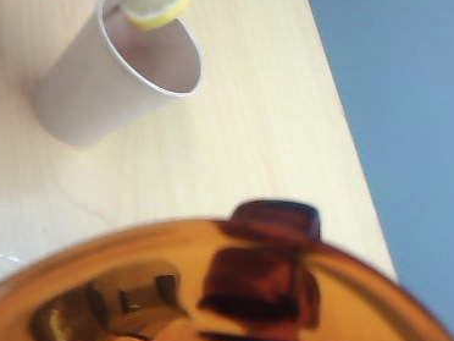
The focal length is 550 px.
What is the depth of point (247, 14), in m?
0.639
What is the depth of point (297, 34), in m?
0.722
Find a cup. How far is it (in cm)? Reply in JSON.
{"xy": [117, 72], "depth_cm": 31.1}
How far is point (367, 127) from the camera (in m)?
2.003
